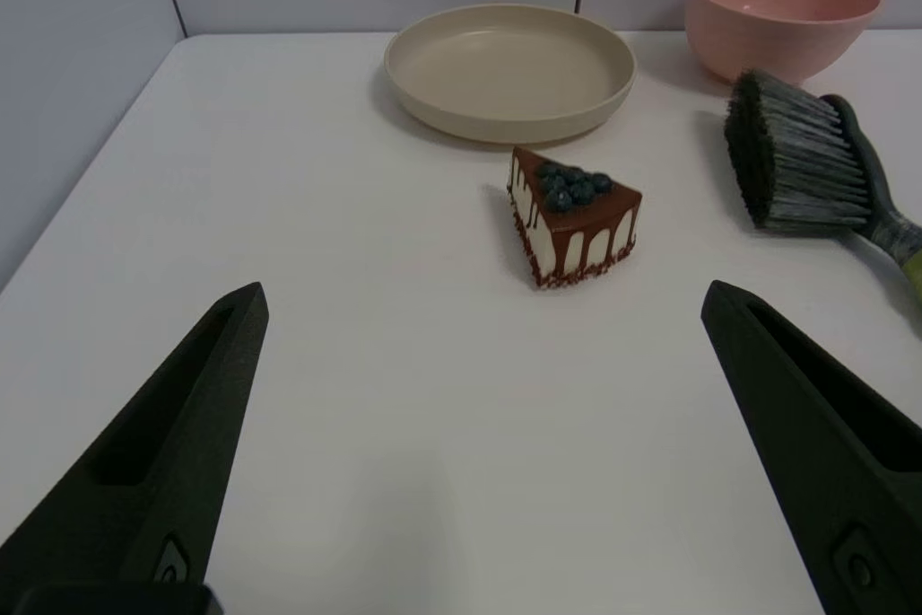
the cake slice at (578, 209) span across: 75 mm
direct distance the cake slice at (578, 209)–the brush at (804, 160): 161 mm
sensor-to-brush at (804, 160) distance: 362 mm
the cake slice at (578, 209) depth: 325 mm
